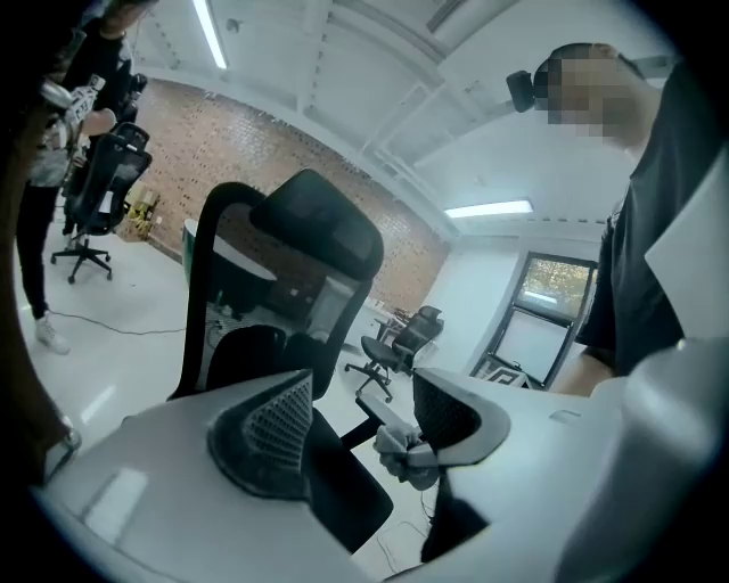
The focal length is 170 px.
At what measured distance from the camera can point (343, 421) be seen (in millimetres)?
1222

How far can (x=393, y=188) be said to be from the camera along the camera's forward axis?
252.9 cm

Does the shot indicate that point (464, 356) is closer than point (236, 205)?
No

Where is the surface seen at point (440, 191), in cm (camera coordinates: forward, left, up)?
(235.5, -117.6, 152.7)

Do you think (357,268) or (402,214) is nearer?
(357,268)

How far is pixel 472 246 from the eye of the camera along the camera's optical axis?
2799 mm

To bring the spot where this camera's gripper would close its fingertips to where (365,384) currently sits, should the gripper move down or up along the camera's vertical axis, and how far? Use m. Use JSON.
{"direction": "down", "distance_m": 0.991}

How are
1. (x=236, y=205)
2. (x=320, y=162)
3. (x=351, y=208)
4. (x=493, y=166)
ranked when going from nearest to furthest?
(x=236, y=205) → (x=351, y=208) → (x=493, y=166) → (x=320, y=162)

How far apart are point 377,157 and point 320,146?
0.855 metres

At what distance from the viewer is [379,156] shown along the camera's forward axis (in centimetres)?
203.5

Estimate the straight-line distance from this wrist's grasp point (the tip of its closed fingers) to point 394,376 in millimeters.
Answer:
2705

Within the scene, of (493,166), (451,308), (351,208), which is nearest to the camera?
(351,208)

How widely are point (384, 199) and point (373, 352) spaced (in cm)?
228.2

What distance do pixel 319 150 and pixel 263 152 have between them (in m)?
0.792

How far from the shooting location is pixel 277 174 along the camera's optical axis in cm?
195.5

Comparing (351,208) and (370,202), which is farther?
(370,202)

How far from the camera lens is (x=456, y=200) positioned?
7.992 ft

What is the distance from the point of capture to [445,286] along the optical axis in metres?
2.980

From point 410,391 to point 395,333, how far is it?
1053mm

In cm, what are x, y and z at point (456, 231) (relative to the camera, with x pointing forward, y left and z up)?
(299.6, -175.5, 111.2)

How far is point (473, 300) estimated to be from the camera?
94.54 inches

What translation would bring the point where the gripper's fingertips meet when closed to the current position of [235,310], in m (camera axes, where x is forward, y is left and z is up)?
(0.218, 0.295, 0.007)

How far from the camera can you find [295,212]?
13.07 inches

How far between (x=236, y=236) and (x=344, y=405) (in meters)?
1.637

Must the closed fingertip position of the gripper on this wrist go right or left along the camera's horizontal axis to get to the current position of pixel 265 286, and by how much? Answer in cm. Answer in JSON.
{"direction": "left", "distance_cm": 23.9}

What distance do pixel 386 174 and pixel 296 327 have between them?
282.5 cm

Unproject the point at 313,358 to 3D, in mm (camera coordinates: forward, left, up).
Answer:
(502, 159, -214)
